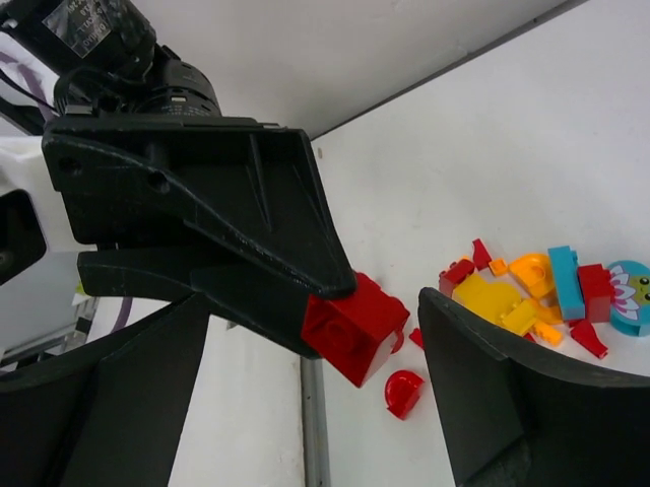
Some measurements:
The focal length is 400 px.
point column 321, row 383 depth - 49.9 cm
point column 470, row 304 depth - 40.5 cm
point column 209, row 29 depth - 64.8 cm
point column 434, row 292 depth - 13.7 cm
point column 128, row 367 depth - 8.9 cm
